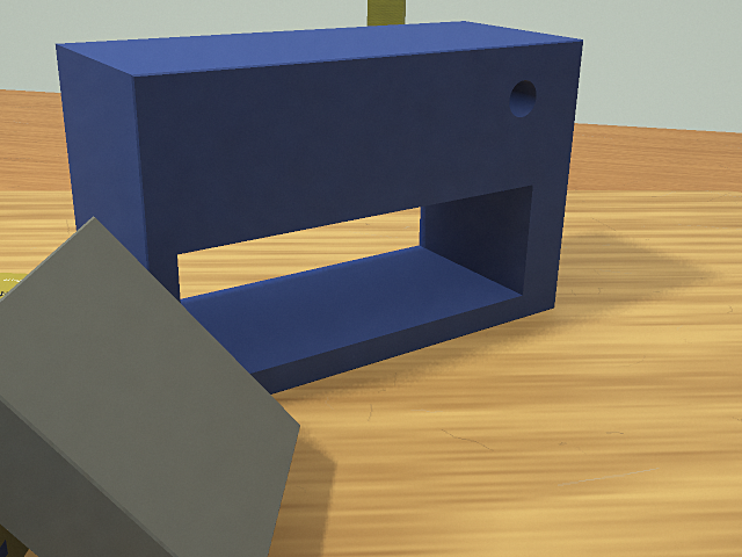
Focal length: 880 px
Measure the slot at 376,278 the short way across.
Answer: About 4.5 centimetres
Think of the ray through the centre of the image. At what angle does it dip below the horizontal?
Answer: About 22 deg
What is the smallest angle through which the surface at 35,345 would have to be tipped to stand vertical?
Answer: About 42 deg
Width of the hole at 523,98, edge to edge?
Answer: About 1.3 centimetres
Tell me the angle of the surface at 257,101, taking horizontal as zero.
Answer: About 90 deg
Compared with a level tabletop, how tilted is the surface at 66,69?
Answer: About 90 deg
